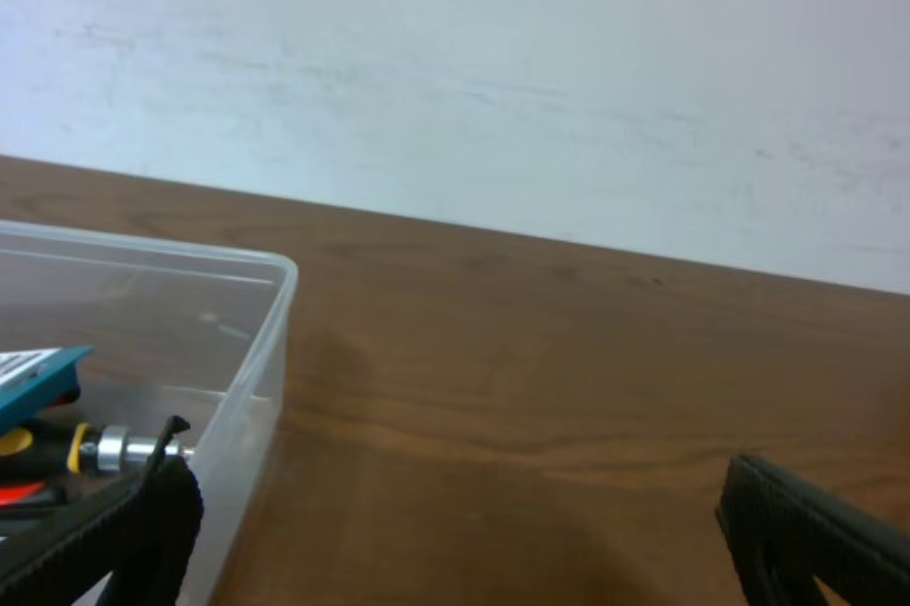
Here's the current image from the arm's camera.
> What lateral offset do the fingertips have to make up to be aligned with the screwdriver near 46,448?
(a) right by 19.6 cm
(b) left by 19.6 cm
(b)
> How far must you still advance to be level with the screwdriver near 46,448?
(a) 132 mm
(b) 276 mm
(a)
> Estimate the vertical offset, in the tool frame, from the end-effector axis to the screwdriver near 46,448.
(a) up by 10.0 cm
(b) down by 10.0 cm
(b)
